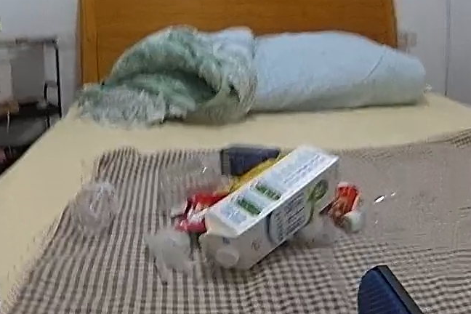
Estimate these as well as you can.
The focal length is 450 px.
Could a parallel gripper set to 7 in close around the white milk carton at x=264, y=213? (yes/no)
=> Yes
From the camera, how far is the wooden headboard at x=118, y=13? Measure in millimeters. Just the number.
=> 2138
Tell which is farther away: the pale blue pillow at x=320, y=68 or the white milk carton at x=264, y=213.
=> pale blue pillow
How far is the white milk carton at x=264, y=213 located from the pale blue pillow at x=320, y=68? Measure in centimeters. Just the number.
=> 125.4
